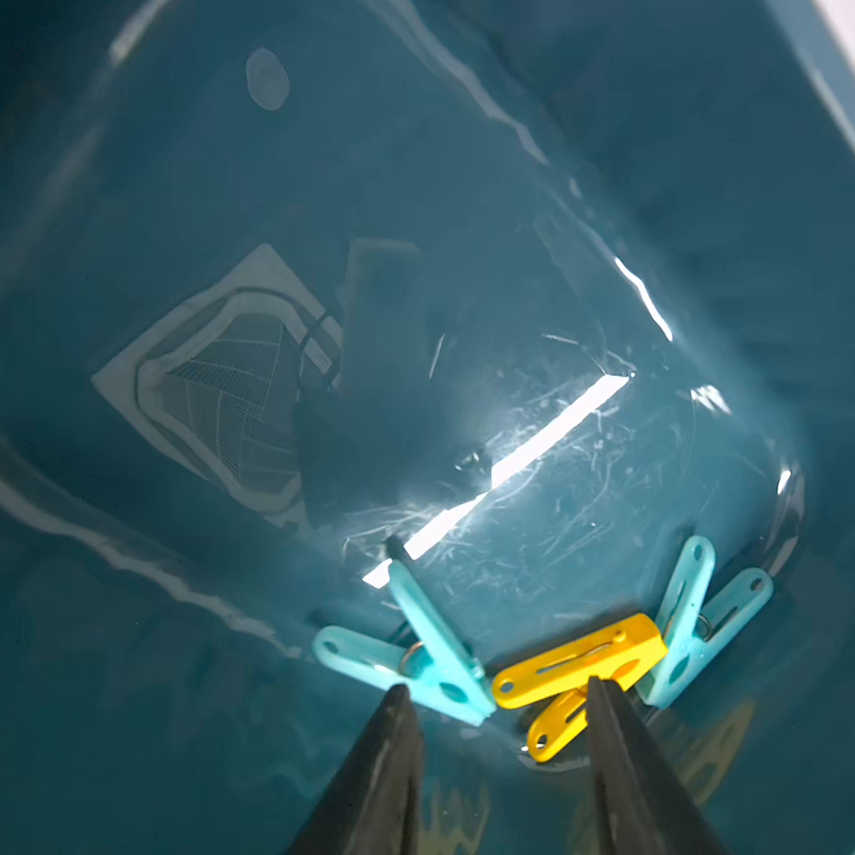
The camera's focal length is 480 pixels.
the yellow clothespin at pixel (579, 658) along-axis distance ahead of gripper = 0.05 m.
left or right from the gripper to the yellow clothespin at pixel (579, 658) = Right.
lens-to-light blue clothespin at pixel (438, 656) distance = 0.14 m.
the light blue clothespin at pixel (438, 656) left or right of hand = Left.
